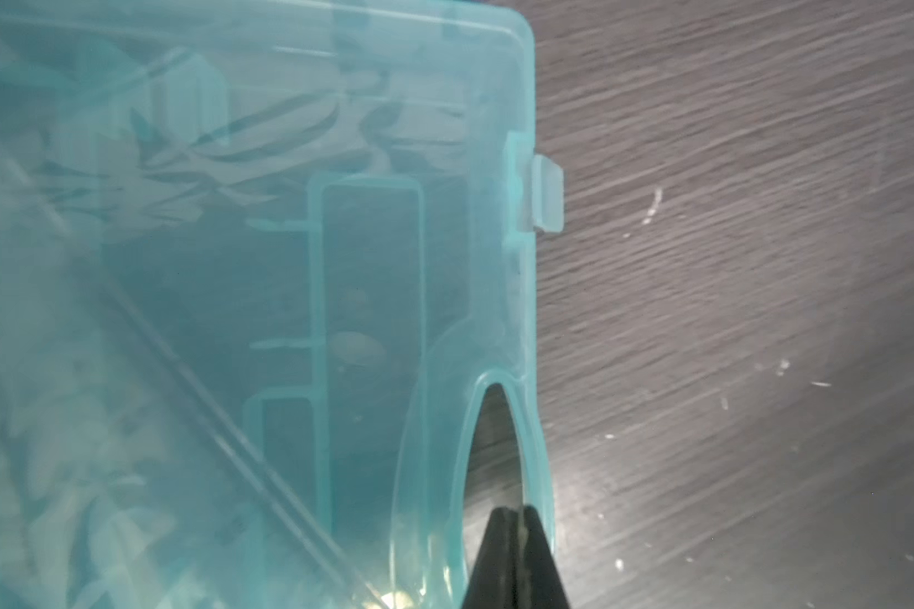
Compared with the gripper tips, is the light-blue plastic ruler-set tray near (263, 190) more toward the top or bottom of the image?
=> top
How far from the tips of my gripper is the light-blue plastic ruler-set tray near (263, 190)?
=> 4.0 in
